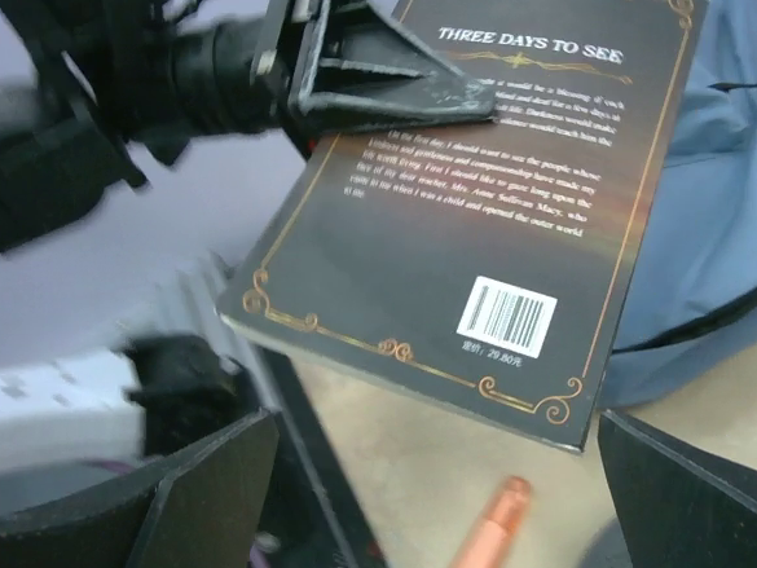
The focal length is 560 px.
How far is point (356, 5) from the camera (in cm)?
26.3
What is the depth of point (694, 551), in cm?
9.1
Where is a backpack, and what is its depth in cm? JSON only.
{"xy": [712, 291], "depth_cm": 36.8}
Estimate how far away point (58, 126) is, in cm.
25.5
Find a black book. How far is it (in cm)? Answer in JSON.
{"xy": [434, 274], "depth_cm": 21.7}
